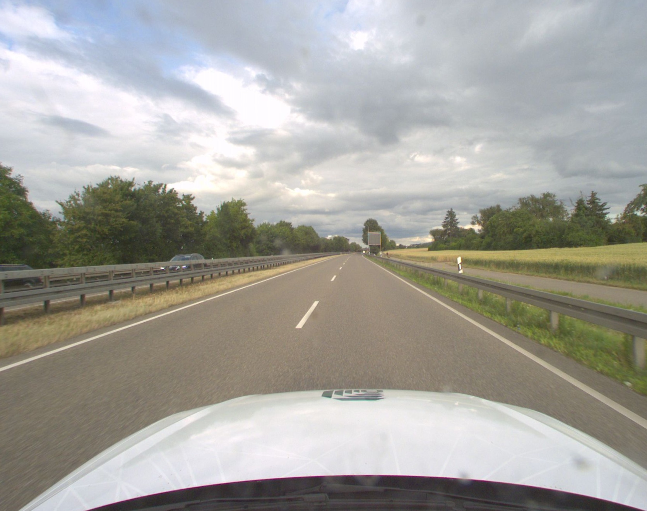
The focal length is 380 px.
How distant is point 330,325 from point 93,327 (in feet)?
15.6

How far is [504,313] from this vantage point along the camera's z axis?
845cm

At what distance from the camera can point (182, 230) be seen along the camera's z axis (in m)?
42.9

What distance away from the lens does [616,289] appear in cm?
1482

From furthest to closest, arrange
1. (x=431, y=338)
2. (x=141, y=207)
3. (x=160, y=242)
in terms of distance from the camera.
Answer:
(x=160, y=242), (x=141, y=207), (x=431, y=338)

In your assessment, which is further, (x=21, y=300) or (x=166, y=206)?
(x=166, y=206)

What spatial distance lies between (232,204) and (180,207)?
22.7m

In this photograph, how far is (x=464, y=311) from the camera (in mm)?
8964

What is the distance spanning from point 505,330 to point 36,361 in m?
7.53

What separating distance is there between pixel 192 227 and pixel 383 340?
44.8 m

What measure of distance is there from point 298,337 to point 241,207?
6090 cm

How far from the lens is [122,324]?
8412mm

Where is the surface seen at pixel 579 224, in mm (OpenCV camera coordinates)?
(42413, -5062, 59198)

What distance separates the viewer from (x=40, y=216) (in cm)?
3061

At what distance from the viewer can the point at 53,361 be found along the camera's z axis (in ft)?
18.5

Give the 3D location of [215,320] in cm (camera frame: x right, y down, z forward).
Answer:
(-243, 146, 878)

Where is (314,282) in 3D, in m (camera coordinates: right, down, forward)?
(-0.41, 1.32, 18.71)

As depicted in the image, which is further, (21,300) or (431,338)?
(21,300)

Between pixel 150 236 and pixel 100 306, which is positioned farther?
pixel 150 236

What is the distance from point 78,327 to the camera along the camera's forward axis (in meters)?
7.90

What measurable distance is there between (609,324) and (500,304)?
12.5 feet

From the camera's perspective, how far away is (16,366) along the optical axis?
18.1 ft

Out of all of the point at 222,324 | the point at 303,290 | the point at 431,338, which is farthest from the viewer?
the point at 303,290
